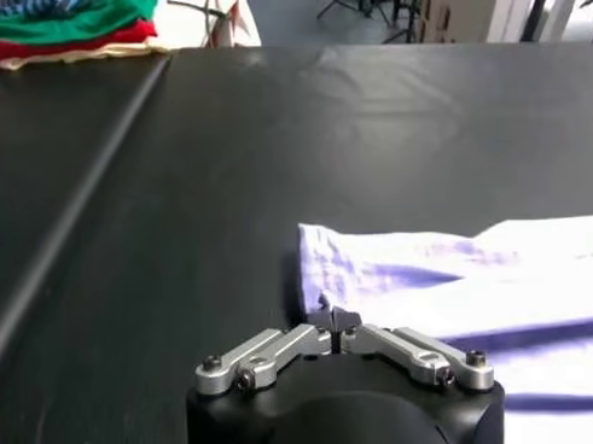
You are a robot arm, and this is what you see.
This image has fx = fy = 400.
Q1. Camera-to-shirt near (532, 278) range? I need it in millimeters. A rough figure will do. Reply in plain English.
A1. I'd estimate 250 millimetres.

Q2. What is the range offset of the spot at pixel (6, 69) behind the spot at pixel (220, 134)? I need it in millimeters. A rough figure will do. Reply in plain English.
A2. Approximately 133 millimetres.

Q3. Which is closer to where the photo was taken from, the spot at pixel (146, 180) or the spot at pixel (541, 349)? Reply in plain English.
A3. The spot at pixel (541, 349), it seems.

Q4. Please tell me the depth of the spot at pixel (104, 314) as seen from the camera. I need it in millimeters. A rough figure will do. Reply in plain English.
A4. Roughly 264 millimetres.

